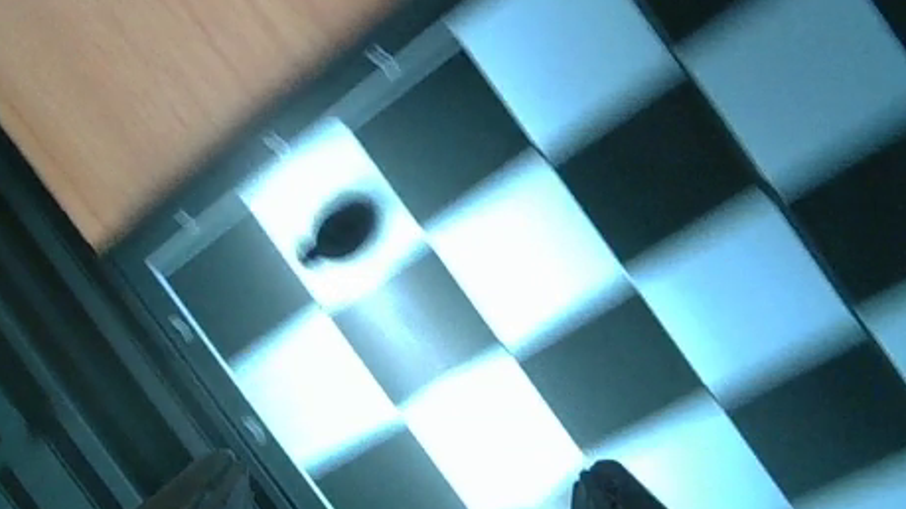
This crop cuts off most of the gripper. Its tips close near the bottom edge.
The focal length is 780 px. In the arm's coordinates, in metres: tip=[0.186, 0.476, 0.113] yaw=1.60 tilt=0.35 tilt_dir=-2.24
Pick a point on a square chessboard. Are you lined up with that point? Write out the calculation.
Square chessboard: at (699, 178)
Where the gripper would land: (519, 303)
Gap right in the picture ≈ 0.035 m
Gap up in the picture ≈ 0.030 m
Picture right, in the arm's axes = (cos(yaw), sin(yaw)) = (cos(1.60), sin(1.60)) = (-0.029, 1.000)
Picture up, in the arm's axes = (-sin(yaw), cos(yaw)) = (-1.000, -0.029)
Move = gap right × picture right + gap up × picture up = 0.035 × (-0.029, 1.000) + 0.030 × (-1.000, -0.029) = (-0.031, 0.034) m
Target = tip + move = (0.186, 0.476) + (-0.031, 0.034) = (0.155, 0.510) m
Distance to move = √((-0.031)² + 0.034²) = 0.046 m
Lined up (within 0.02 m)? 0.046 ≥ 0.02, so no
